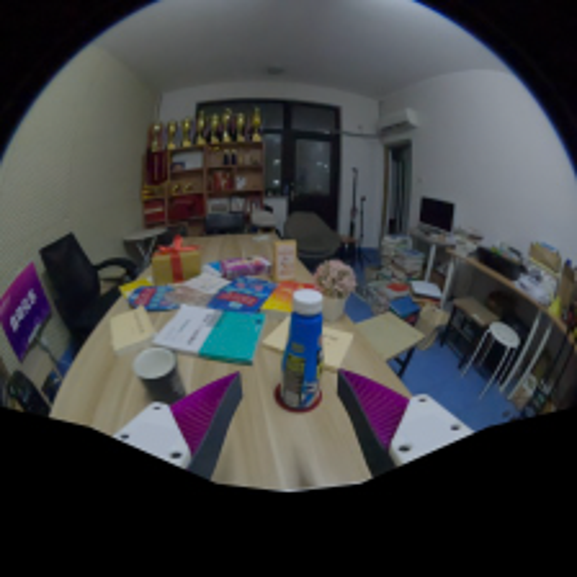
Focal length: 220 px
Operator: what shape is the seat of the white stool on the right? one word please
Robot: round
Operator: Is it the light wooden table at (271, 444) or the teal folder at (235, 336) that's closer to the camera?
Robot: light wooden table
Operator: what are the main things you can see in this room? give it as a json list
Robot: ["table", "bottle", "cup", "gift box", "booklets", "potted flowers", "office chair", "trophies", "shelves", "monitor", "stool", "air conditioner"]
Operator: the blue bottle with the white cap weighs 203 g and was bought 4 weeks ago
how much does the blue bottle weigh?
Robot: the blue bottle weighs 203 g.
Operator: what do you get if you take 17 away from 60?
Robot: it's 43
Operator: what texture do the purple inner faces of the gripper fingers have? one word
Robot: ridged
